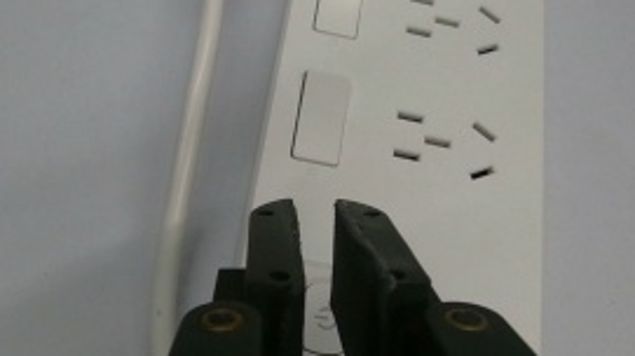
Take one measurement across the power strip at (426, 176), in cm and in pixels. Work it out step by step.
Physical size ≈ 8.6 cm
Edges: (258, 176), (542, 176)
Apparent size = 542 - 258 = 284 px
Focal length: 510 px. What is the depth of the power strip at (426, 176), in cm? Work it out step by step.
Distance from the camera = focal length · physical size / apparent size = 510 · 8.6 / 284 = 15.4 cm
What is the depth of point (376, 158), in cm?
14.8
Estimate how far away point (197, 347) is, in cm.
6.6
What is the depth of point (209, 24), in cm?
15.5
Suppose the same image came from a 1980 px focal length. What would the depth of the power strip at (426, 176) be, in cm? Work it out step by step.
Distance from the camera = focal length · physical size / apparent size = 1980 · 8.6 / 284 = 60.0 cm
